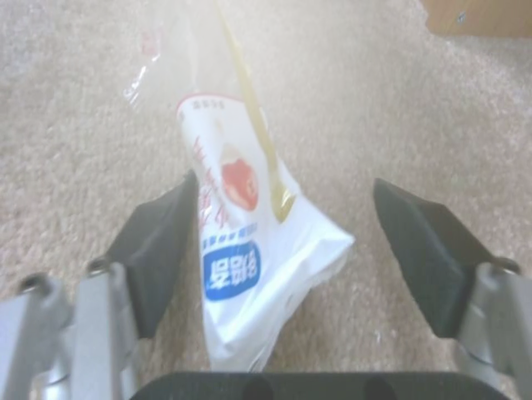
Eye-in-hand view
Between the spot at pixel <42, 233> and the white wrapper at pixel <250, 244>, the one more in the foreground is the white wrapper at pixel <250, 244>.
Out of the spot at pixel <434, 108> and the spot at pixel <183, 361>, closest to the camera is the spot at pixel <183, 361>.
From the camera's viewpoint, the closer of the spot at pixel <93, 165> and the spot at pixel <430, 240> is the spot at pixel <430, 240>.
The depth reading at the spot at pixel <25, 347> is 6.3 cm.
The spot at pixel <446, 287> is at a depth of 8.6 cm.
